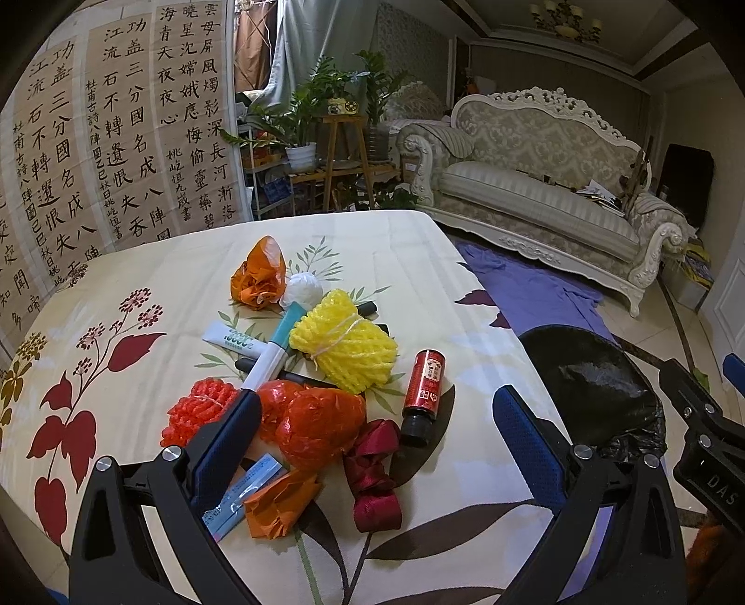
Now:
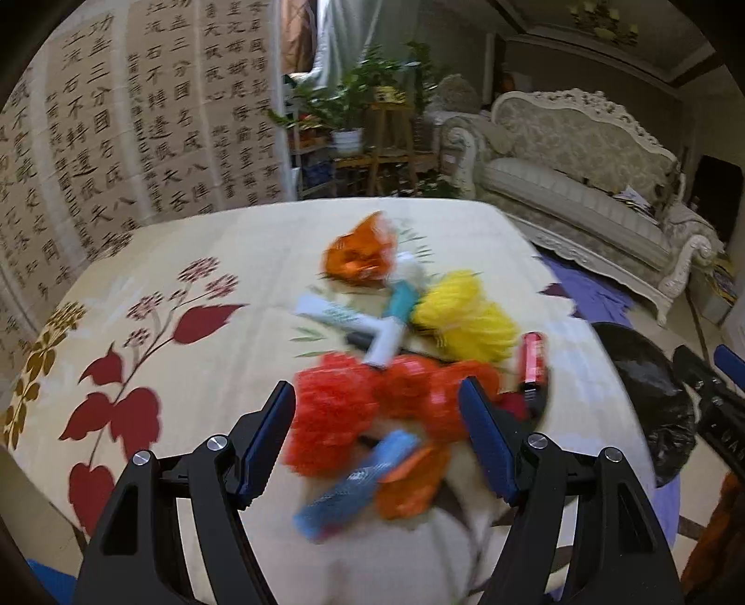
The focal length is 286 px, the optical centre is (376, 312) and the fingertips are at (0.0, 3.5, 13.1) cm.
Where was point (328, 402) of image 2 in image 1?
[187, 426]
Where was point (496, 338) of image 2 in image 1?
[366, 361]
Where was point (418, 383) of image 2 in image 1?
[278, 409]
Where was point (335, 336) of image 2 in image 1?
[231, 361]
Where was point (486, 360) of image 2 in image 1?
[367, 384]
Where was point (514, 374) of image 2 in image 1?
[405, 397]
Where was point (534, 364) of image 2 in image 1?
[421, 386]
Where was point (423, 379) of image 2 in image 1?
[283, 406]
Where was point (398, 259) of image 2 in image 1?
[293, 281]
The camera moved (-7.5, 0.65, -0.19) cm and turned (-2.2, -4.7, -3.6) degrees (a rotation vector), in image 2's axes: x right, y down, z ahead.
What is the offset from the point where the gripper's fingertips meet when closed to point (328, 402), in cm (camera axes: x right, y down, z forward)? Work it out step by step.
Match in image 1: (187, 426)
Lens distortion: too large to triangulate
Estimated depth: about 13.7 cm
Right of the camera: about -2.4 cm
Down from the camera: about 4.5 cm
From the fingertips = (right, down, depth) - fingertips = (-2.4, 4.5, 13.7) - (0.0, 3.5, 13.1) = (-2.4, 1.0, 0.6) cm
Between the fingers? maybe
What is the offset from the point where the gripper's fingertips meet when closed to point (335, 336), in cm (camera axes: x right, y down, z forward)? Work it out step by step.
Match in image 1: (231, 361)
Lens distortion: too large to triangulate
Estimated depth: about 23.9 cm
Right of the camera = (x - centre x) * depth / focal length = (335 - 376) * 23.9 / 286 = -3.4 cm
Down from the camera = (y - centre y) * depth / focal length = (336 - 312) * 23.9 / 286 = 2.0 cm
From the fingertips = (right, down, depth) - fingertips = (-3.4, 2.0, 23.9) - (0.0, 3.5, 13.1) = (-3.4, -1.5, 10.8) cm
Between the fingers? no
